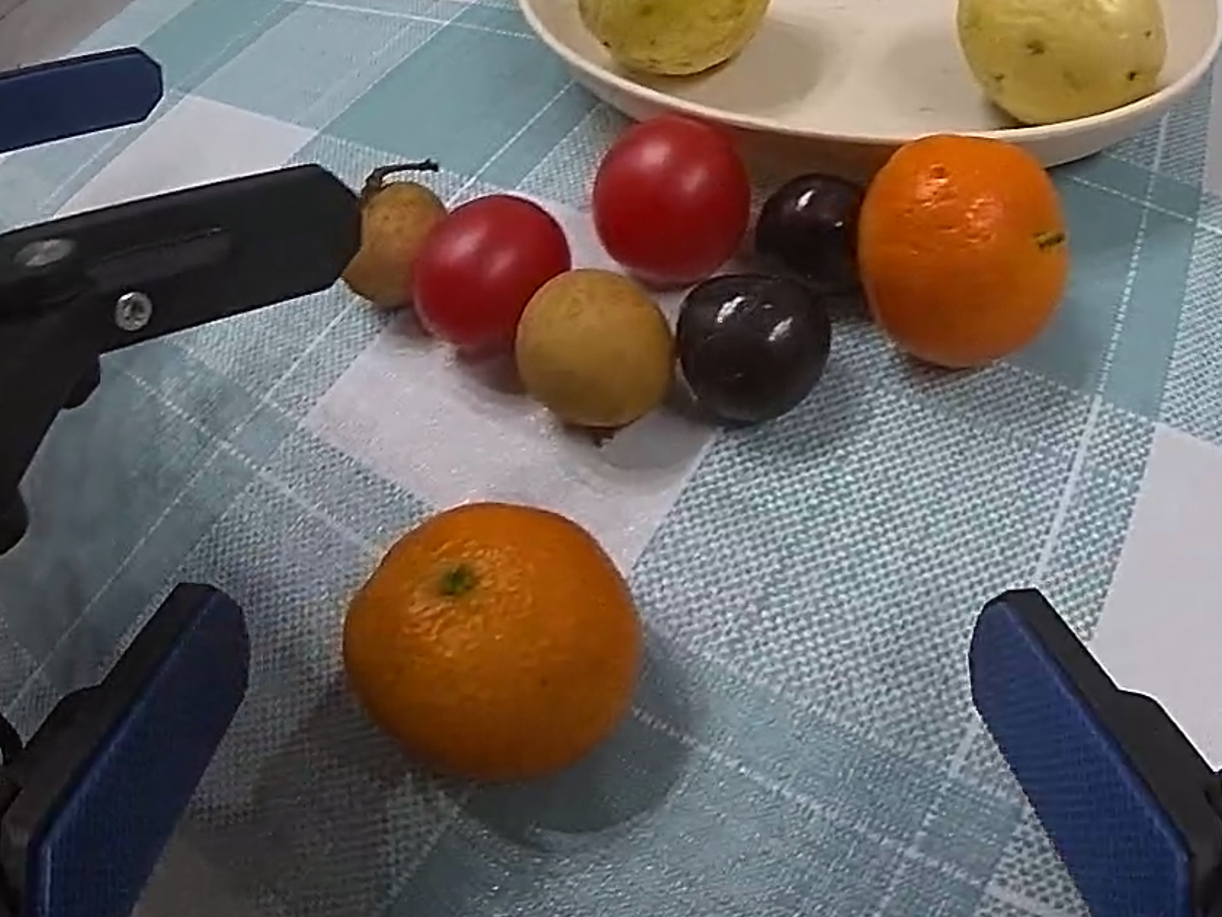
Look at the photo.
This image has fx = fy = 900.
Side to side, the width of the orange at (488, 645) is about 0.038 m.
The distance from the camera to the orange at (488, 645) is 0.106 m.
